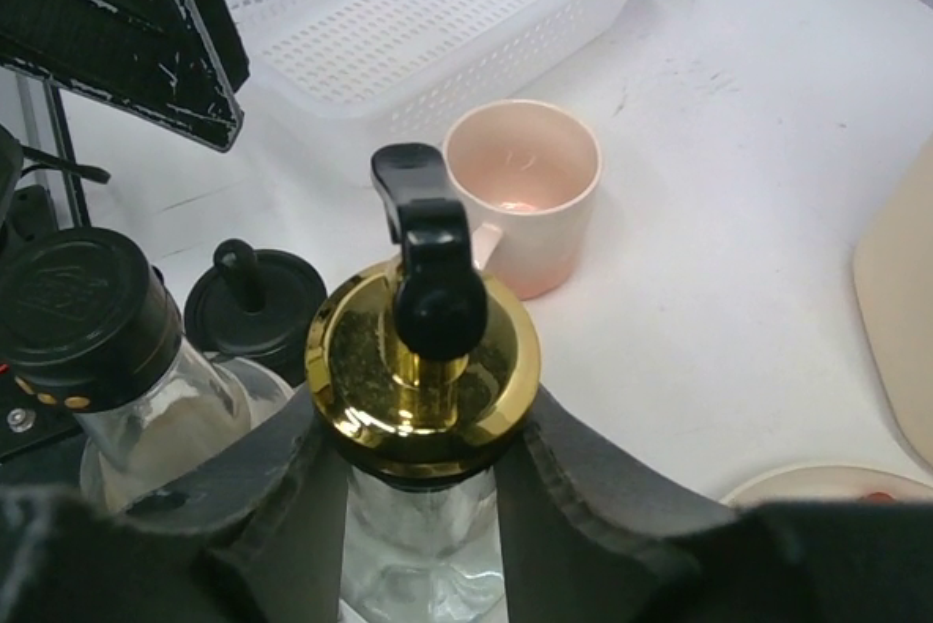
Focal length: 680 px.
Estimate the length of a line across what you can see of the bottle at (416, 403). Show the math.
Physical size ~ 3.4 cm
Opposite edges: (314, 403), (531, 403)
Size in pixels = 531 - 314 = 217 px
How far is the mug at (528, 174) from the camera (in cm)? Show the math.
Physical size ~ 11.2 cm
Opposite edges: (507, 101), (560, 285)
Size in pixels = sqrt((560 - 507)**2 + (285 - 101)**2) = 191 px
Distance from the camera = focal length * physical size / size in pixels = 680 * 11.2 / 191 = 39.9 cm
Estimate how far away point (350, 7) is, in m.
0.591
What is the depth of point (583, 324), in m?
0.409
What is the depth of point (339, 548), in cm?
12.0
